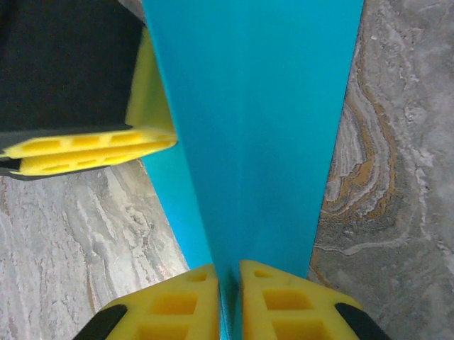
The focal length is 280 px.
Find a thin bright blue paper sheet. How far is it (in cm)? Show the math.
Position in the image: (254, 70)
Edges: (147, 169), (328, 169)
Size in the image = 328 - 147 = 181 px
Actual size ≈ 7.9 cm
Distance from the camera = focal length × actual size / size in the image = 280 × 7.9 / 181 = 12.2 cm
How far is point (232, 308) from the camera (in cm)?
8.4
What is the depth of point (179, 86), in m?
0.099
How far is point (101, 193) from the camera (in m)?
0.142
